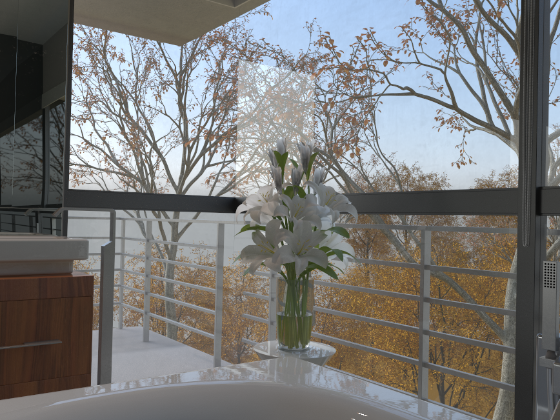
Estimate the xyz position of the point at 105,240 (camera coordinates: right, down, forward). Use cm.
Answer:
(-159, 28, 518)

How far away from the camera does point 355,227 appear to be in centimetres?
667

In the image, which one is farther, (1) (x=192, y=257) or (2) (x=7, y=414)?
(1) (x=192, y=257)

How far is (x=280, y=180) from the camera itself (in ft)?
6.71

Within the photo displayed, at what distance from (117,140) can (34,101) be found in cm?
277

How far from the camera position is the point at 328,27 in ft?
16.7

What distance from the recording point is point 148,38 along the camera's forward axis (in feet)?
29.4

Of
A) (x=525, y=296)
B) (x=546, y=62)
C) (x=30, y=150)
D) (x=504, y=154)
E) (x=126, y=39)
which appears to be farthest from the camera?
(x=126, y=39)

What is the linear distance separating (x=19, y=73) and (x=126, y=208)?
0.81 meters

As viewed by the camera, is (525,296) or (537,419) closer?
(537,419)

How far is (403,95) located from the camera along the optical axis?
1155 cm

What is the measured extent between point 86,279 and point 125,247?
3015 mm

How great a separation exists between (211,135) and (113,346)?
7673 millimetres

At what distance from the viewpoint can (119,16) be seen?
836cm

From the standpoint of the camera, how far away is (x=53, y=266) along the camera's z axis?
92.8 inches

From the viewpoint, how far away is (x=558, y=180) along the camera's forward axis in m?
13.5

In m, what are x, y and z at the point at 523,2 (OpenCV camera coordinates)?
(0.80, -0.68, 1.90)

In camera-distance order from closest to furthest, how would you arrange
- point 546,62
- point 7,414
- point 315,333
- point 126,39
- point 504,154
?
point 7,414, point 504,154, point 546,62, point 126,39, point 315,333

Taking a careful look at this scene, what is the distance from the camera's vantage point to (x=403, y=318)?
36.3m

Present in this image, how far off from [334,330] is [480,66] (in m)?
48.9

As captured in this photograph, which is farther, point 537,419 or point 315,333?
point 315,333

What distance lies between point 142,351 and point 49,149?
234 inches

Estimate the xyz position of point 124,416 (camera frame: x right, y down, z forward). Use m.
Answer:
(-0.38, 0.50, 1.39)
